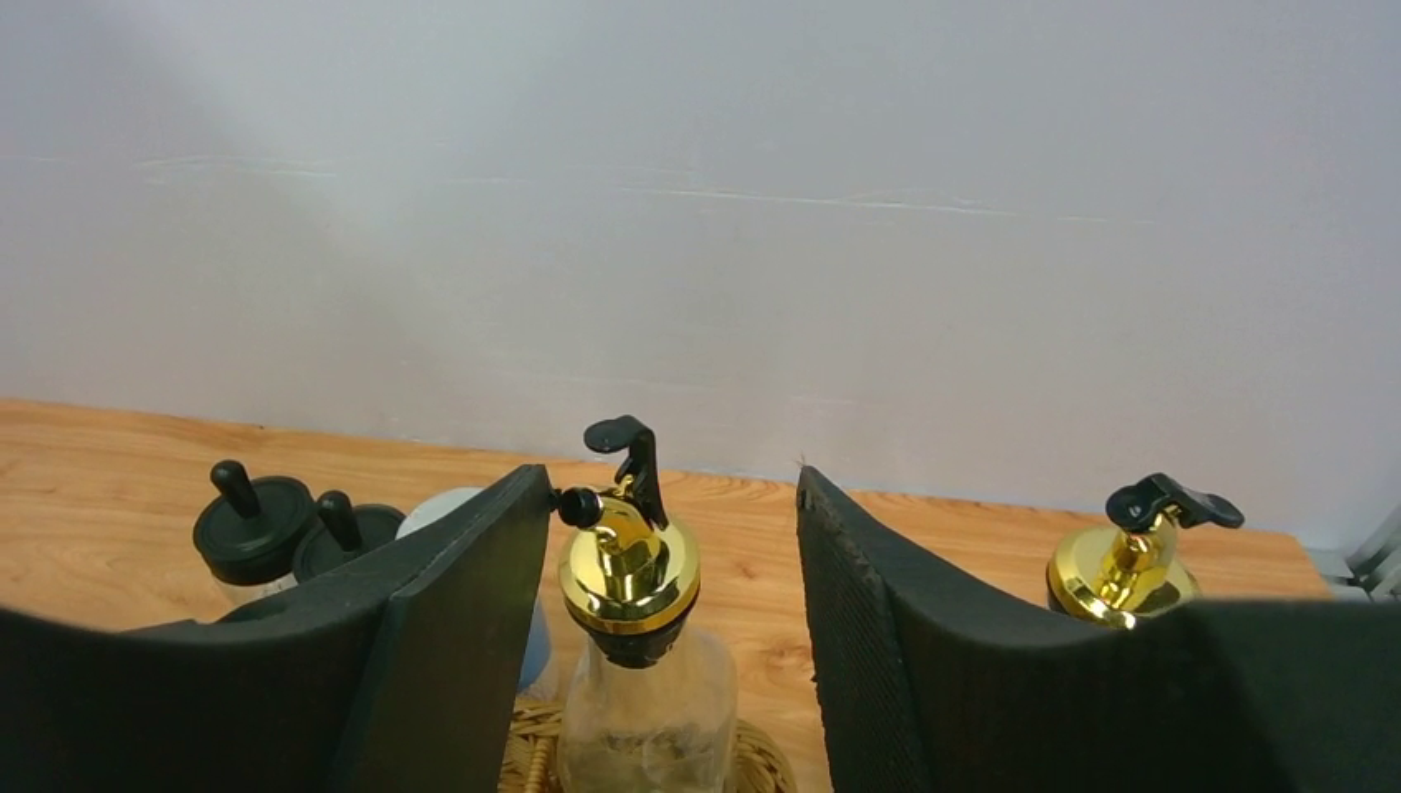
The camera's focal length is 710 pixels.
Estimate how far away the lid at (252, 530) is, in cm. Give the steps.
Real span ≈ 6.1 cm
Endpoints: (236, 584), (270, 476)
Apparent span = sqrt((270 - 236)^2 + (584 - 476)^2) = 113 px
Depth = focal length * real span / apparent span = 710 * 6.1 / 113 = 38.3 cm
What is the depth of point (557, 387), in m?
0.536
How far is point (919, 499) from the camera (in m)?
0.546
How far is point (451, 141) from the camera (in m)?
0.424
